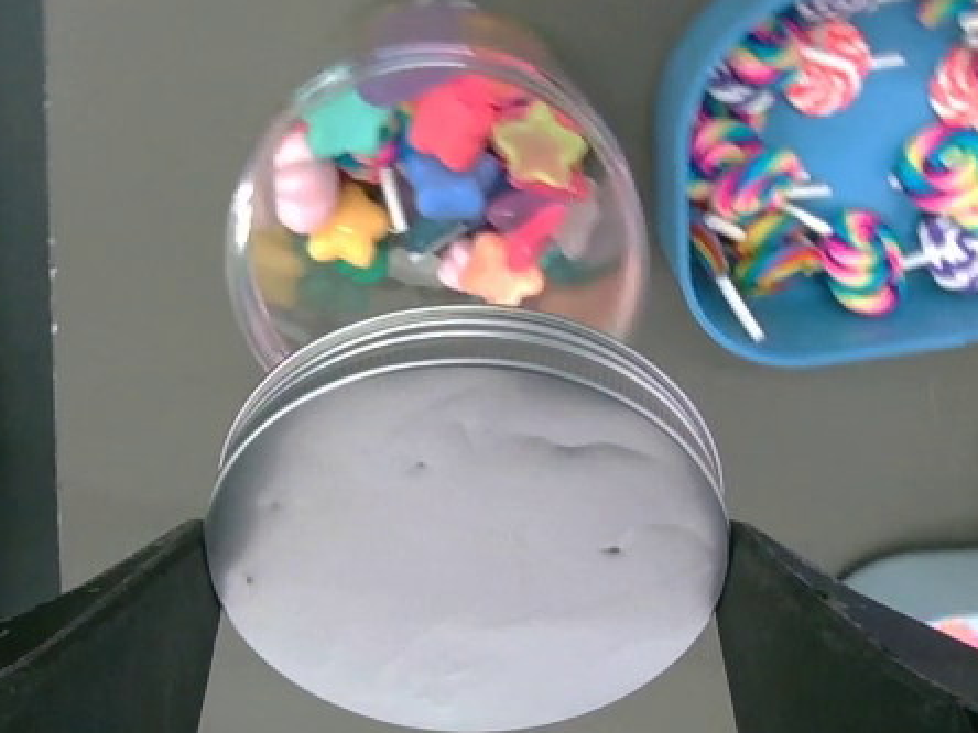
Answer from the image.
**More than 0.04 m wide: is that true of the round silver metal lid? Format: JSON**
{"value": true}

**If you measured straight from the blue tray seen at (x=849, y=148) to the round silver metal lid seen at (x=465, y=529) with a ruler, what would you get? (in metres) A rough figure will do. Format: JSON**
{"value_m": 0.19}

**Say which is more distant from the camera: the round silver metal lid or the blue tray seen at (x=849, y=148). Format: JSON**
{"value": "blue tray"}

